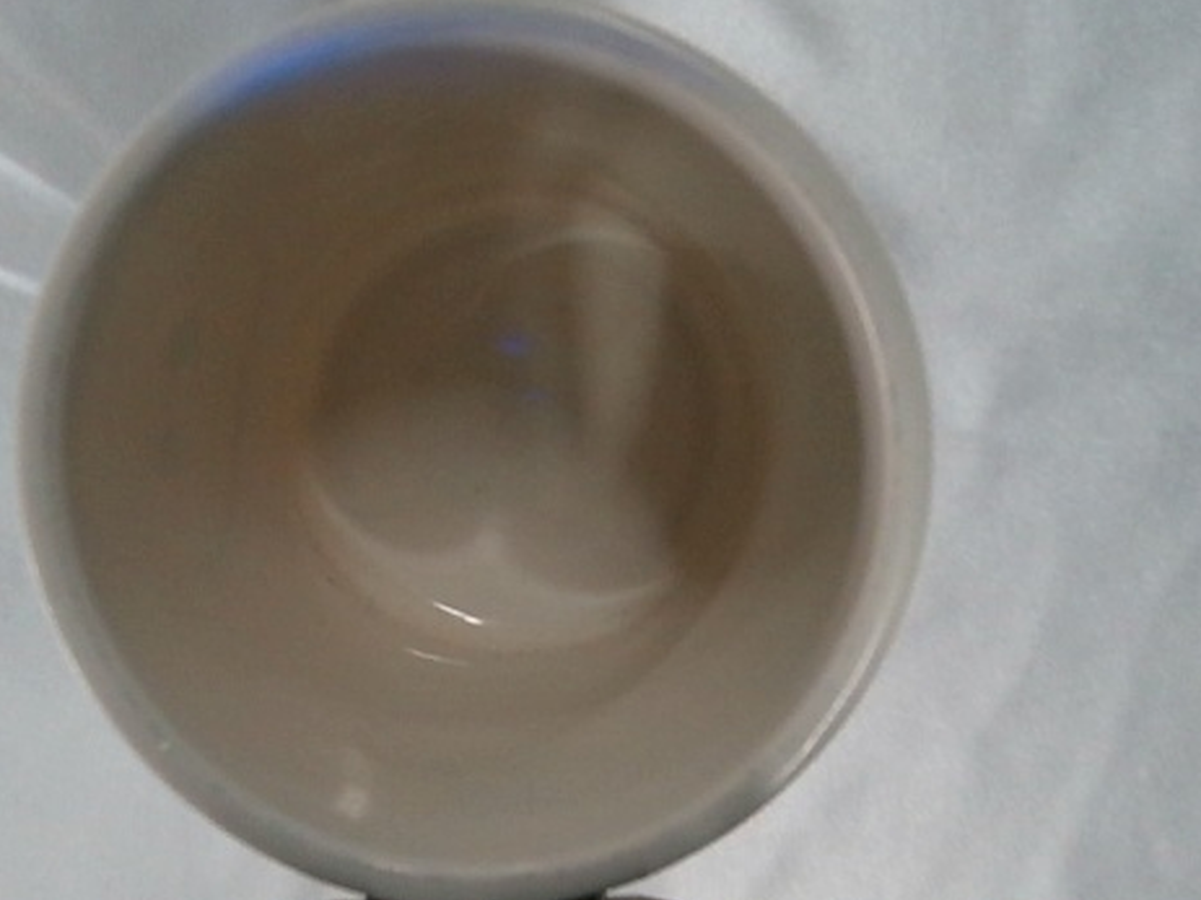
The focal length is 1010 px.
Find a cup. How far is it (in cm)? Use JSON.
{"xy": [473, 392], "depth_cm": 18.0}
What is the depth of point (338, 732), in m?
0.13
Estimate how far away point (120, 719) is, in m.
0.10
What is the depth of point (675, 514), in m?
0.18
